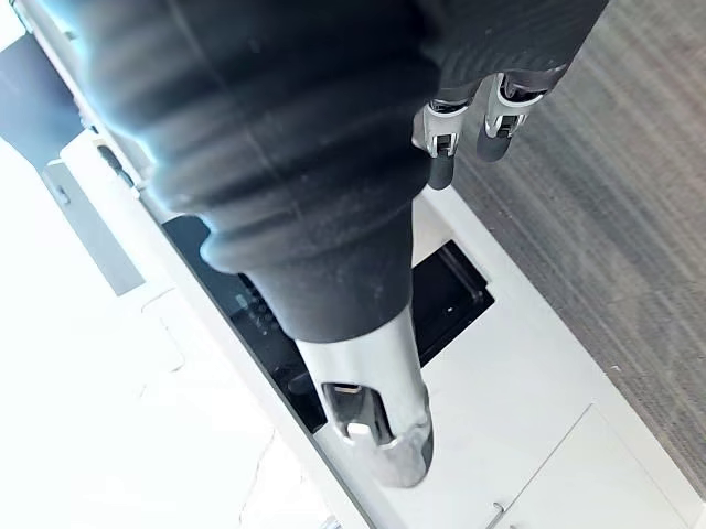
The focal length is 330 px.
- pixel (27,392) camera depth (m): 0.975
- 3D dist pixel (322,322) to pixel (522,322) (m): 0.973
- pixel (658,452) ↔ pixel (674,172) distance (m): 0.783
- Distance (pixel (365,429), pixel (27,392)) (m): 1.341
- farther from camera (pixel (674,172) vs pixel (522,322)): pixel (522,322)
